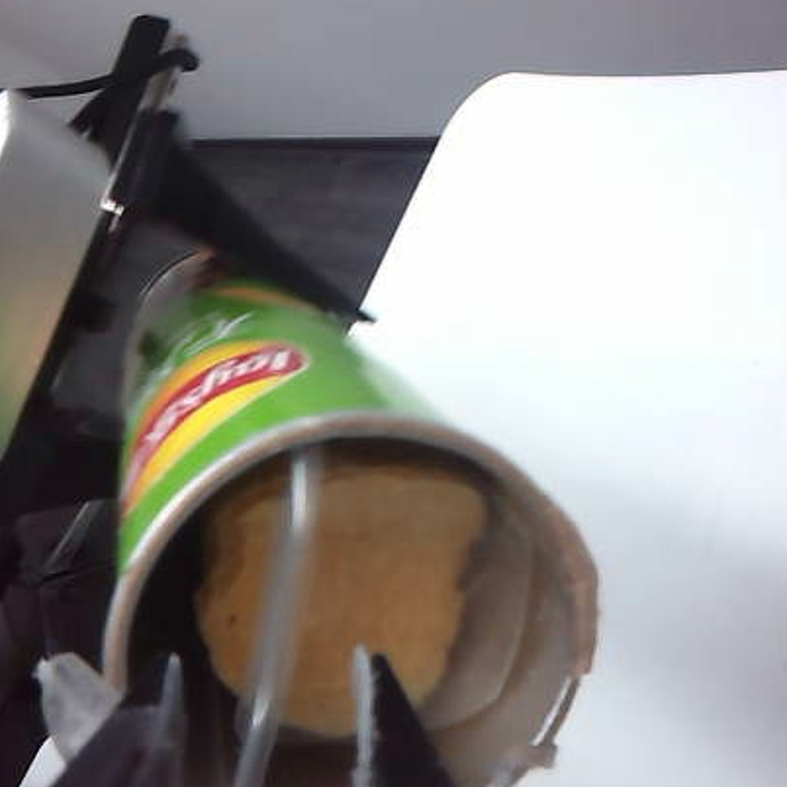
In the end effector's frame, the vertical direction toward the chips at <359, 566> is down.
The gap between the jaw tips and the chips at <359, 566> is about 56 mm.
